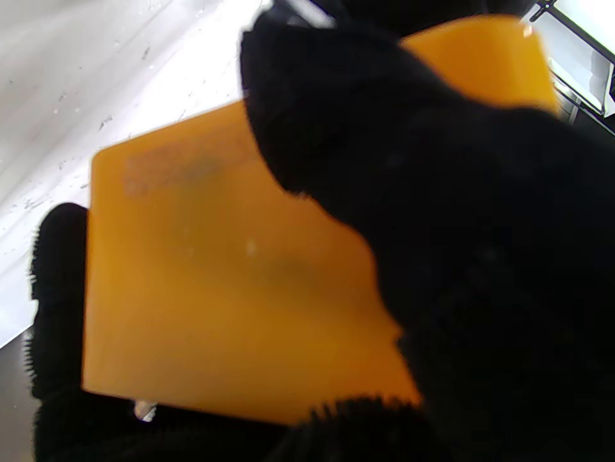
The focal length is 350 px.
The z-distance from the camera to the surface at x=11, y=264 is 28.4 cm.
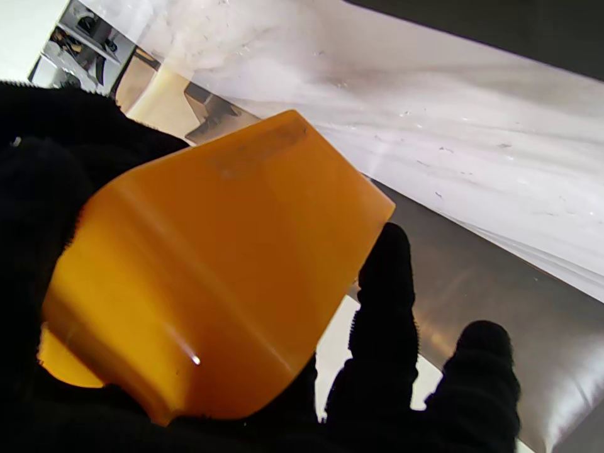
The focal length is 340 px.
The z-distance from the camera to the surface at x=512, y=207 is 31.0 cm.
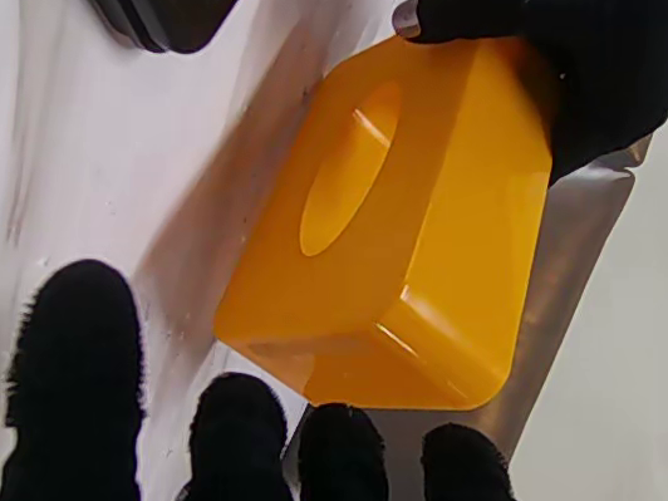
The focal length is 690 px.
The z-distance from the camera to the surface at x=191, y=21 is 18.9 cm.
